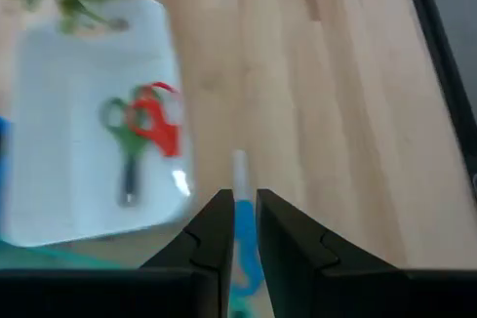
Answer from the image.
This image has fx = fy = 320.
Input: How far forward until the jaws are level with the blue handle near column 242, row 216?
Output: ~152mm.
